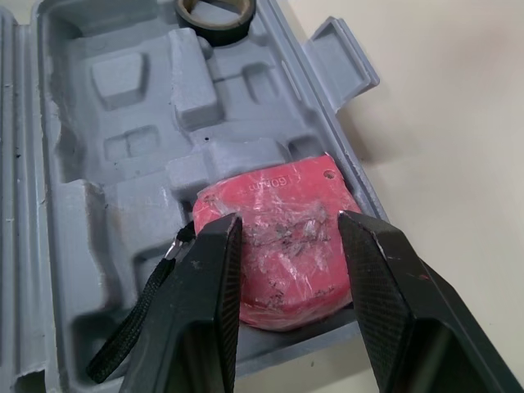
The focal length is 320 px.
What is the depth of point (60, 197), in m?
0.124
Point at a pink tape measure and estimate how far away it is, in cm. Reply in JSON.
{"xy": [282, 246], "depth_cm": 10.2}
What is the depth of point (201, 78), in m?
0.150
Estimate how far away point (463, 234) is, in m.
0.126
